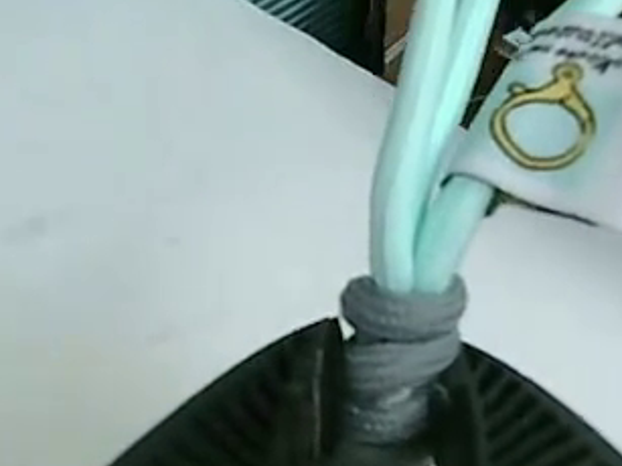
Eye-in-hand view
Input: Distance of the surface at (x=276, y=264) from the lens in metres? Roughly is fine.
Output: About 0.44 metres.
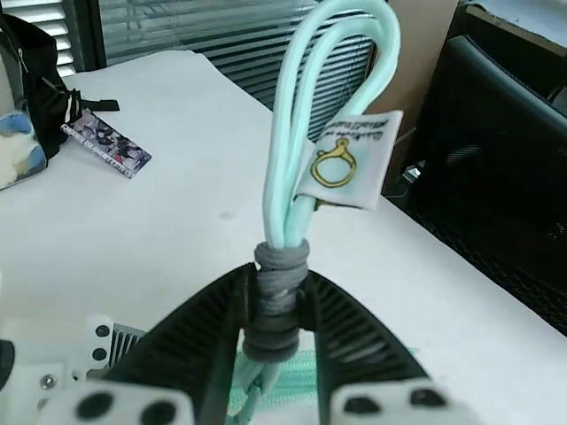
Input: Distance of the surface at (x=200, y=121) from the lens in metres? Roughly is fine.
Output: About 0.60 metres.
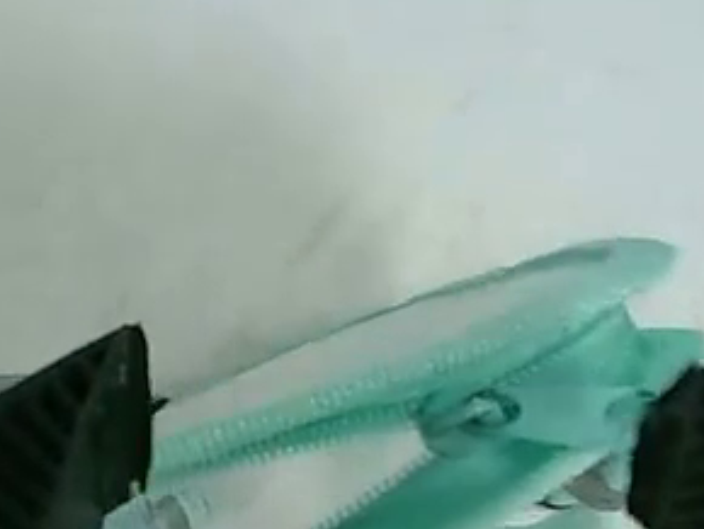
Input: Distance of the surface at (x=399, y=209) from the lens in metres? Roughly is fine.
Output: About 0.37 metres.
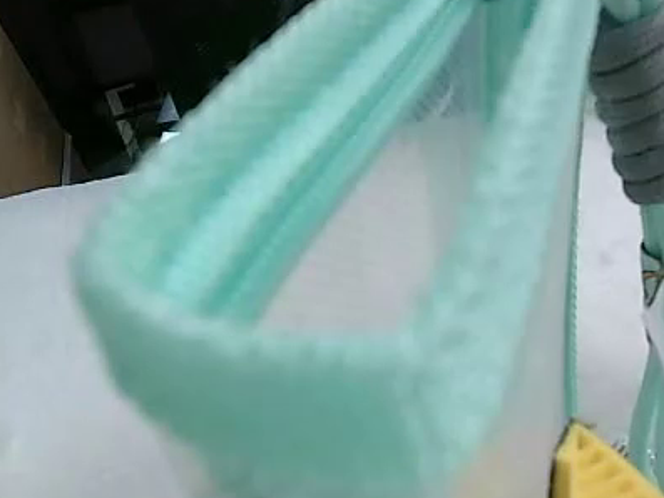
Input: Distance of the surface at (x=19, y=462) from the lens in metres? Roughly is fine.
Output: About 0.31 metres.
